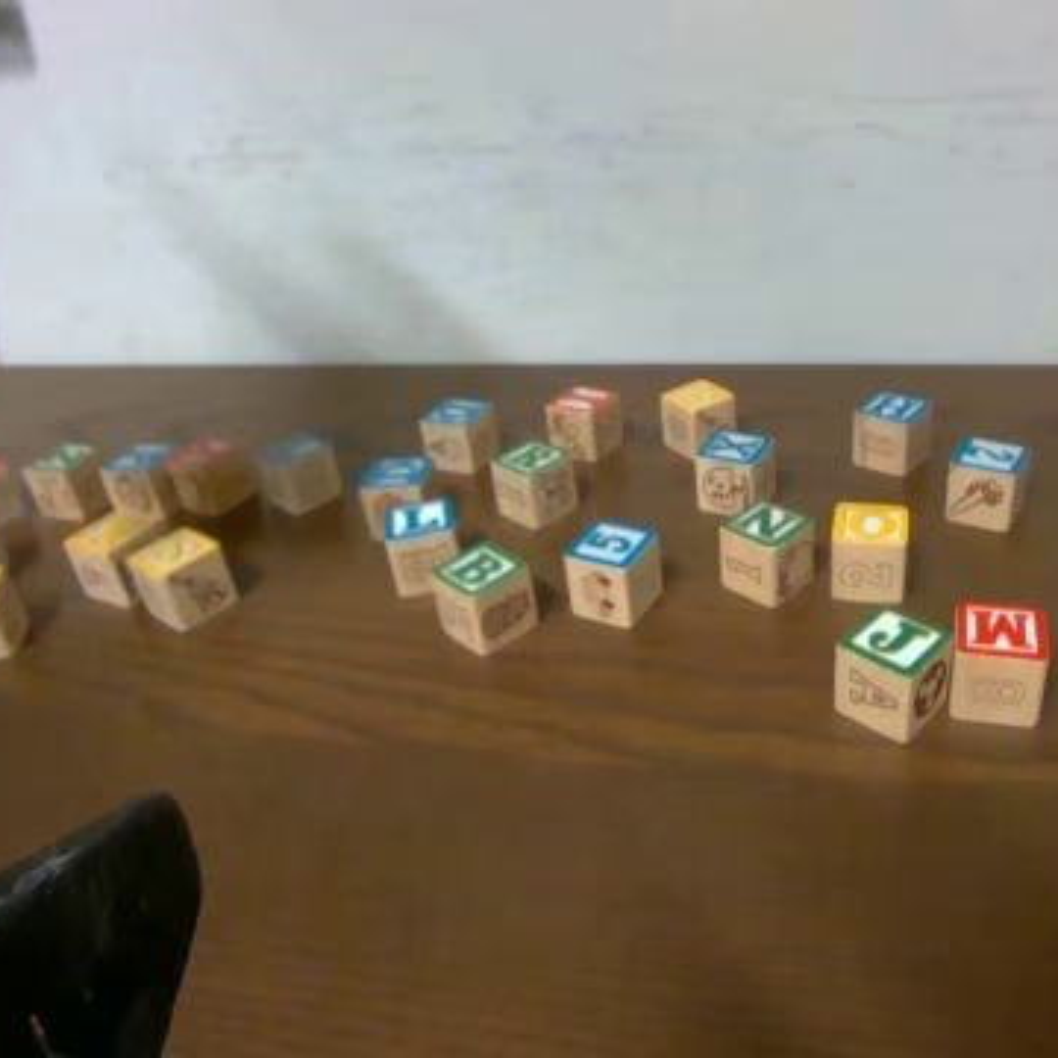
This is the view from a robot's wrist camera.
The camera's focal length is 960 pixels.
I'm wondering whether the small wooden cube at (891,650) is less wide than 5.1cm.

Yes.

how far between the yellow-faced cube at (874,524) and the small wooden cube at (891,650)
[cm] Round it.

8

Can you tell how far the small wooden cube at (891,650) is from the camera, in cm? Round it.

32

